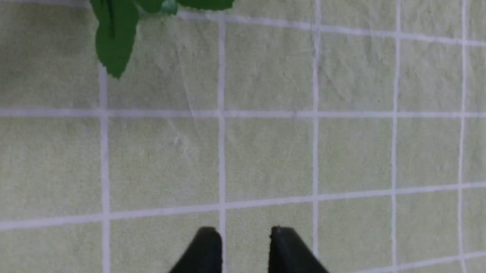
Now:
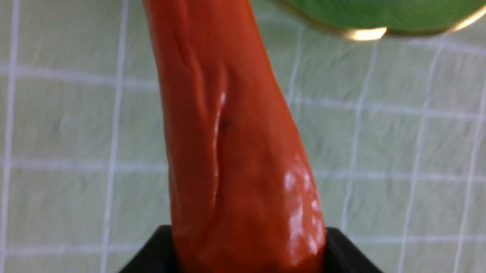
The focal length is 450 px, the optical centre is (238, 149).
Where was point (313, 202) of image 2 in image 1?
moved
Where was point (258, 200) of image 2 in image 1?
moved
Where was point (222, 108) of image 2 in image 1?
moved
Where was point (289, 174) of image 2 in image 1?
moved
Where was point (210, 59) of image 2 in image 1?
moved
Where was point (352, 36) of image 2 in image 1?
out of view
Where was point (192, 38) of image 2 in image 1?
out of view
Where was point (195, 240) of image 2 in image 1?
moved
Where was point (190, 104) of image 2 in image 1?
moved
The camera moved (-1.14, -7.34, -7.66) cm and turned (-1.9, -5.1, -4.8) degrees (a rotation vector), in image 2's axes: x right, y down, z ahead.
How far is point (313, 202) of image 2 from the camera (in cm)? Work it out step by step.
Match in image 1: it moved, so can't triangulate
Depth ≈ 9.5 cm
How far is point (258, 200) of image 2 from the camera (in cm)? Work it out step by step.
Match in image 1: it moved, so can't triangulate
Depth ≈ 8.9 cm
